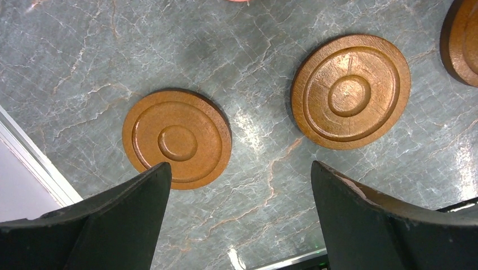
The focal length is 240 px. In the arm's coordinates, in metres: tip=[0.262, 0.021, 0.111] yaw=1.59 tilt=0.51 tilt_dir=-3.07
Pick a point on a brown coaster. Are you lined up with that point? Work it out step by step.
Brown coaster: pixel (350, 91)
Going straight down, the gripper lands at: (243, 117)
Offset right in the picture ~ 0.102 m
Offset up in the picture ~ 0.027 m
Picture right, in the arm's axes = (cos(yaw), sin(yaw)) = (cos(1.59), sin(1.59)) = (-0.019, 1.000)
Picture up, in the arm's axes = (-sin(yaw), cos(yaw)) = (-1.000, -0.019)
Move = offset right * picture right + offset up * picture up = 0.102 * (-0.019, 1.000) + 0.027 * (-1.000, -0.019) = (-0.029, 0.101) m
Goal = tip + move = (0.262, 0.021) + (-0.029, 0.101) = (0.233, 0.122) m
Length of the move = sqrt((-0.029)**2 + 0.101**2) = 0.105 m
Lined up (within 0.02 m)? 0.105 >= 0.02, so no
